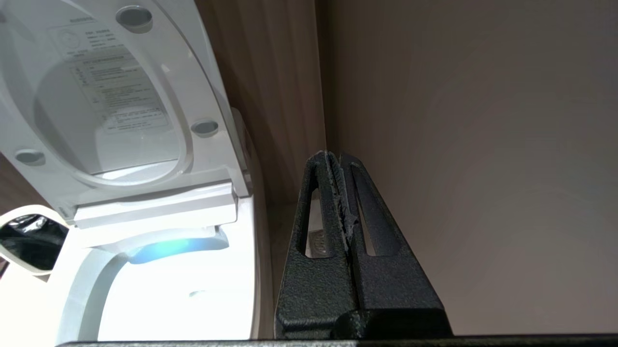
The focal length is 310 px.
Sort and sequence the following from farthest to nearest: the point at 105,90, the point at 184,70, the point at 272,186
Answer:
1. the point at 272,186
2. the point at 105,90
3. the point at 184,70

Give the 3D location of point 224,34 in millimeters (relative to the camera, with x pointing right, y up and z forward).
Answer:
(-181, 302, 660)

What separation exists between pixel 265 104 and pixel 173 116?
0.346 meters

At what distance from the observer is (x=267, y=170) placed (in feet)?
3.296

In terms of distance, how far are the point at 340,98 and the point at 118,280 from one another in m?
0.646

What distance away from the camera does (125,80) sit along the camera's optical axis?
0.539 m

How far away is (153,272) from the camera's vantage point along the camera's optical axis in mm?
710

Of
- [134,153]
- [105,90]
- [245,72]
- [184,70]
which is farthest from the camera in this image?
[245,72]

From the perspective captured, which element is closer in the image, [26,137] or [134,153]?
[26,137]

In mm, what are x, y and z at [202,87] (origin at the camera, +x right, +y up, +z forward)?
(-164, 136, 478)

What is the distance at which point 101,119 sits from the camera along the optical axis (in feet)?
1.884

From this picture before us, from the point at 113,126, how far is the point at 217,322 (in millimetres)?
488

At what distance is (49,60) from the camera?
0.494 metres

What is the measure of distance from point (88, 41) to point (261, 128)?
44.5 centimetres

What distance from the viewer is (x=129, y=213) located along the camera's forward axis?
24.04 inches

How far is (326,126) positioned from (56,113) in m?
0.615

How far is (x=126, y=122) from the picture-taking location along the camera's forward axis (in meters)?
0.586

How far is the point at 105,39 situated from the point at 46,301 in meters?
0.460

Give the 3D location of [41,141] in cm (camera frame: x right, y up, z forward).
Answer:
(-42.8, 5.5, 49.0)

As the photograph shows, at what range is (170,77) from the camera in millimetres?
460

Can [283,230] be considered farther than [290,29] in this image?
Yes

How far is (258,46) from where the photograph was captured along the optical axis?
0.691 m

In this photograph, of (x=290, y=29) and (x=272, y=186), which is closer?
(x=290, y=29)
